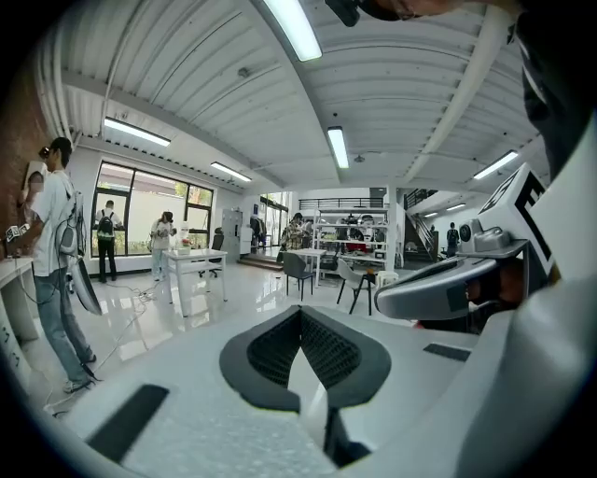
[request] What's the camera's distance to the point at (358, 128)?
Options: 1.9 meters | 2.9 meters
[reply] 1.9 meters
[request] What's the camera's distance to the point at (175, 181)?
Options: 3.3 meters | 2.0 meters
[reply] 3.3 meters
[request] What's the camera's distance to the point at (242, 129)?
Options: 3.7 meters | 2.0 meters
[reply] 2.0 meters
[request] What's the camera's distance to the point at (347, 181)?
Options: 11.7 meters | 6.8 meters | 2.3 meters | 3.9 meters
[reply] 3.9 meters
[request] What's the camera's distance to the point at (224, 219)?
Options: 2.3 meters | 8.3 meters | 15.9 meters | 4.4 meters
[reply] 4.4 meters
[request] What's the camera's distance to the point at (306, 258)?
Options: 3.7 meters | 2.5 meters
[reply] 3.7 meters
